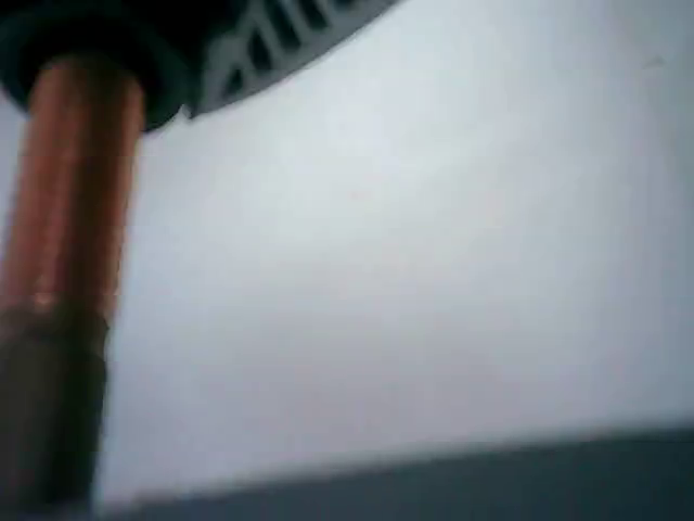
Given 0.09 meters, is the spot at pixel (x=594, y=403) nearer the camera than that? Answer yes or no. No.
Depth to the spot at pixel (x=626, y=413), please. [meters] Roughly 0.217 meters from the viewpoint.
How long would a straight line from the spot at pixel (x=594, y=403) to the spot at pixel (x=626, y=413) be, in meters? It's about 0.014 meters.
